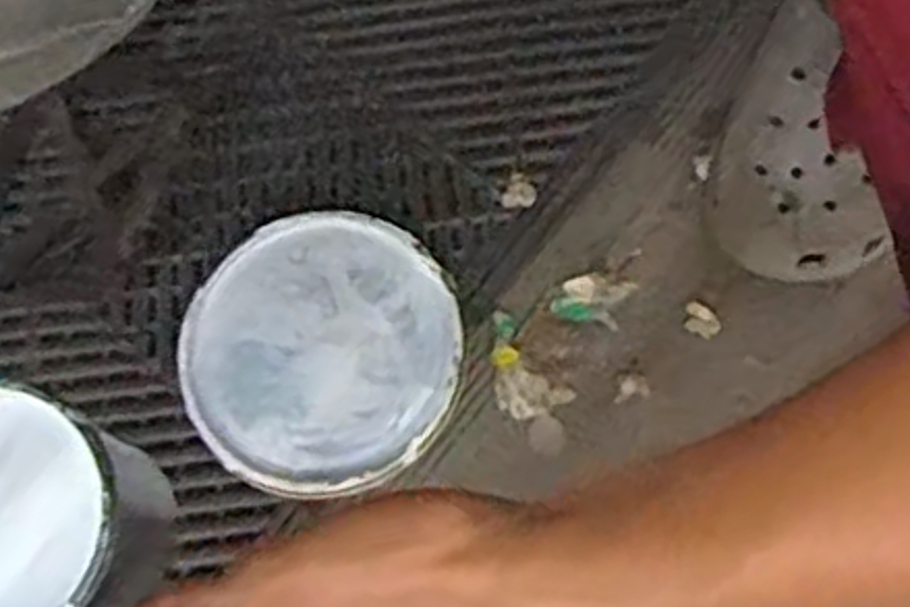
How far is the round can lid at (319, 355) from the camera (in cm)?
65.8
